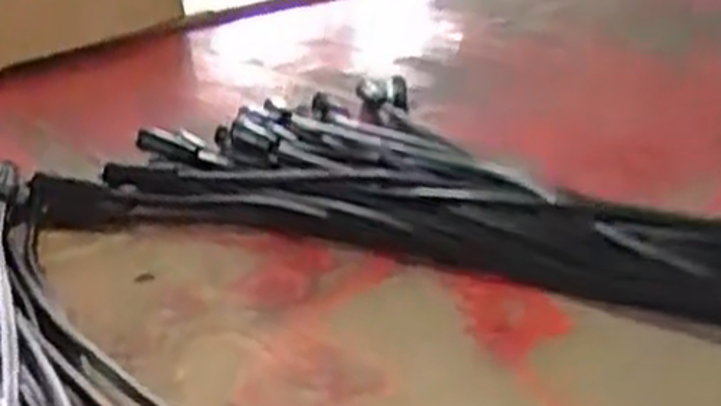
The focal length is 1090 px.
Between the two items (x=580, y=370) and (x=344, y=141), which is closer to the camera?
(x=580, y=370)

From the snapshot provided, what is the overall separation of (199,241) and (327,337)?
0.22m

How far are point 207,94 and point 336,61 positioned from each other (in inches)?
6.96

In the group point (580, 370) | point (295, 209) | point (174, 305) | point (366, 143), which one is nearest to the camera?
point (580, 370)

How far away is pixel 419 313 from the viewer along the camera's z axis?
2.305 ft

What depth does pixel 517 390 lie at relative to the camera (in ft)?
1.97

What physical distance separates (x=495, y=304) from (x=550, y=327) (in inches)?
1.89

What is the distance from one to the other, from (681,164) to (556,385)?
1.416 feet

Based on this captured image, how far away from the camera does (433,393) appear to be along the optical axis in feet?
2.02

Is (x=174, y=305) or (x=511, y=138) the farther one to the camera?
(x=511, y=138)

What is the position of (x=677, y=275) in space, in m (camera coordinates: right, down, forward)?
(0.193, 0.044, 0.670)

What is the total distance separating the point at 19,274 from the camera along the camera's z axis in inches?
31.47

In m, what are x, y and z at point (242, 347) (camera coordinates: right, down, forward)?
(-0.073, 0.090, 0.681)

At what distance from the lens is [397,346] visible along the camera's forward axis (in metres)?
0.68

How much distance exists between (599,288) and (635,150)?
30.8 centimetres

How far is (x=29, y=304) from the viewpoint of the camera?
2.418 feet

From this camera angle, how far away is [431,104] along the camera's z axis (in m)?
1.15

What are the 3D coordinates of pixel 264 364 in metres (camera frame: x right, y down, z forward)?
(-0.058, 0.097, 0.656)

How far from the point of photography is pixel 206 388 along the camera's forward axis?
25.30 inches

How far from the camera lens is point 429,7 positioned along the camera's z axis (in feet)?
6.36

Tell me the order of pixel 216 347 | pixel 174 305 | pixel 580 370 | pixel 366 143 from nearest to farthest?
pixel 580 370
pixel 216 347
pixel 174 305
pixel 366 143

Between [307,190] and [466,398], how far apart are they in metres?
0.31

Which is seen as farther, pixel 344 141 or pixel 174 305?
pixel 344 141
